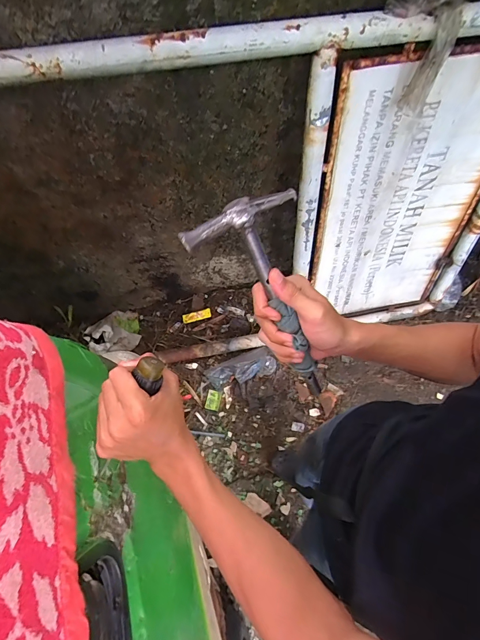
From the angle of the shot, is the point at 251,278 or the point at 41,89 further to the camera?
the point at 251,278

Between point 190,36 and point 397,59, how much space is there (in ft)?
1.45

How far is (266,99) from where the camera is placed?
0.80m

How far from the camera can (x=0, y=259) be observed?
1.08 meters

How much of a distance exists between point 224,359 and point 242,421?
263mm

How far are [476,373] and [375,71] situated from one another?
683 mm

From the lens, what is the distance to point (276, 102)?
0.80 metres

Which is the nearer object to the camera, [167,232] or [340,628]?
[340,628]

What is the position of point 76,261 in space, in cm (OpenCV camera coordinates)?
(-56.5, -20.2, 116.7)

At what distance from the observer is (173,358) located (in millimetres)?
1368

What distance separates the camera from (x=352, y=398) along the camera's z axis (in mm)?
1355

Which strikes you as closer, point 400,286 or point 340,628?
point 340,628

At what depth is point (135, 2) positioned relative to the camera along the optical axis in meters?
0.60

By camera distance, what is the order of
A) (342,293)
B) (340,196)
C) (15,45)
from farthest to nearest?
1. (342,293)
2. (340,196)
3. (15,45)

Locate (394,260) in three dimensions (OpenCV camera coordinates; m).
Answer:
(0.569, -0.217, 1.241)

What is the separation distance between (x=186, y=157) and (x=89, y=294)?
0.71 metres

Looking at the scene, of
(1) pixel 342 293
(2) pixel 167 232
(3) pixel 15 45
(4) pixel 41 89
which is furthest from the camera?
(1) pixel 342 293

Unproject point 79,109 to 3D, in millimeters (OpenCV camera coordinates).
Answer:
(-351, -463, 741)

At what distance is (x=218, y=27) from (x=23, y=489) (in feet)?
2.51

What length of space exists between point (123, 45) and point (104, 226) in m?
0.54

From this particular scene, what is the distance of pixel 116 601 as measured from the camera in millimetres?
381

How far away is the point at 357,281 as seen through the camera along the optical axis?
128.6cm

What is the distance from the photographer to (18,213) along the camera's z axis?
93.9 cm
